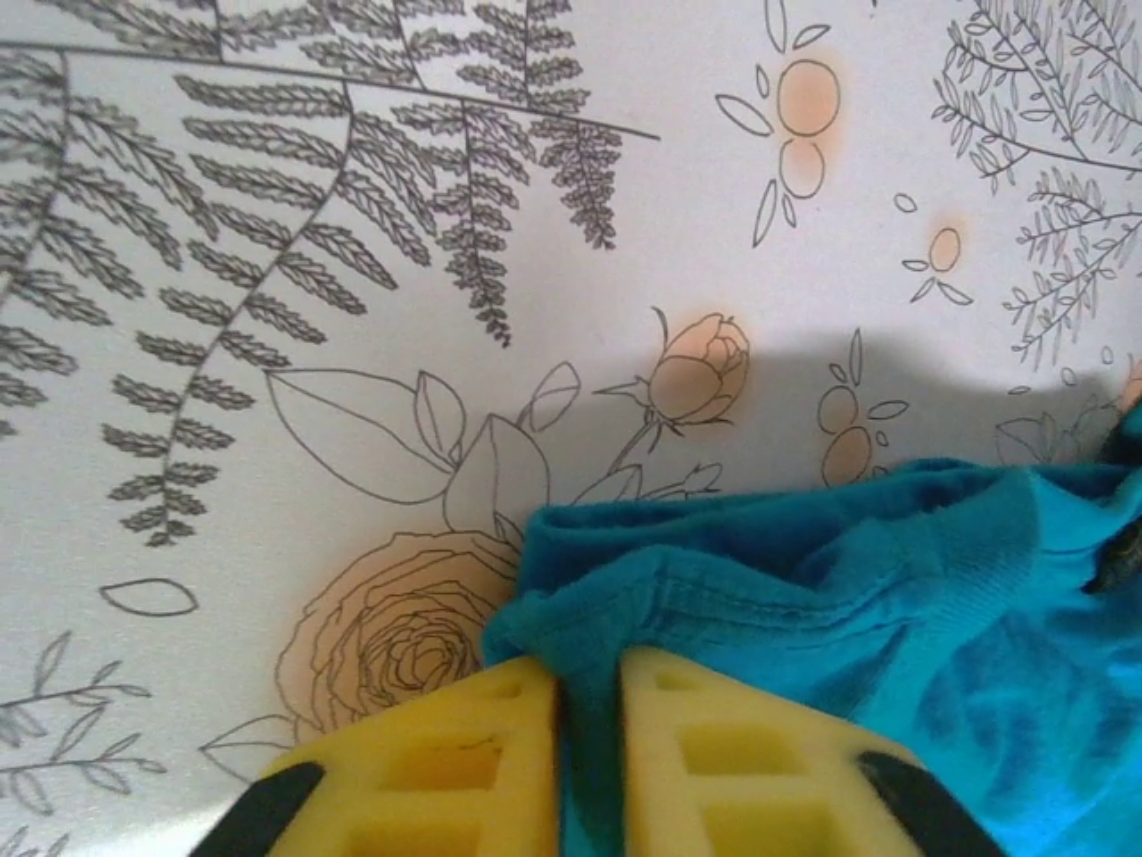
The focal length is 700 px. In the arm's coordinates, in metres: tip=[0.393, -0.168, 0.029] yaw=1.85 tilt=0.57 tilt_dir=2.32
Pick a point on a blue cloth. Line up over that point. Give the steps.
Blue cloth: pixel (910, 602)
Spot straight below the gripper: (590, 684)
Offset right in the picture ≈ 0.051 m
Offset up in the picture ≈ 0.004 m
Picture right, in the arm's axes = (cos(yaw), sin(yaw)) = (cos(1.85), sin(1.85)) = (-0.276, 0.961)
Picture up, in the arm's axes = (-sin(yaw), cos(yaw)) = (-0.961, -0.276)
Move = offset right · picture right + offset up · picture up = 0.051 · (-0.276, 0.961) + 0.004 · (-0.961, -0.276) = (-0.018, 0.048) m
Goal = tip + move = (0.393, -0.168) + (-0.018, 0.048) = (0.375, -0.120) m
Distance to move = √((-0.018)² + 0.048²) = 0.051 m
Already lined up (within 0.02 m)? 0.051 ≥ 0.02, so no
